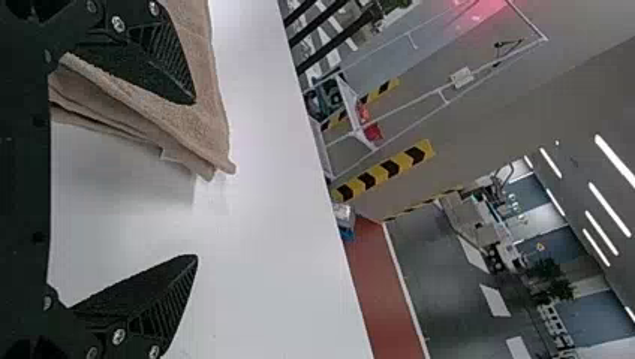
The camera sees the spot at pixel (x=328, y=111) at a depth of 274.2 cm.
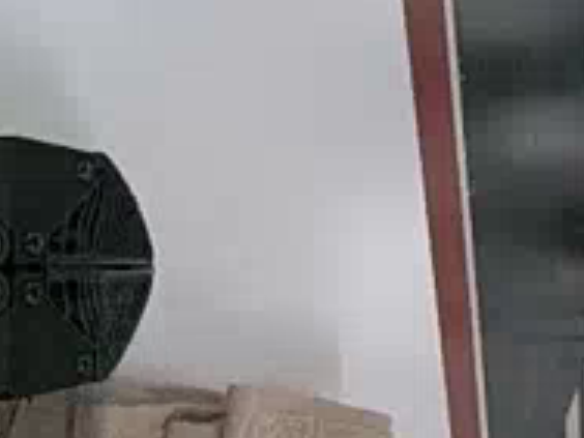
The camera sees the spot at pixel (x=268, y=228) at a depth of 32.5 cm.
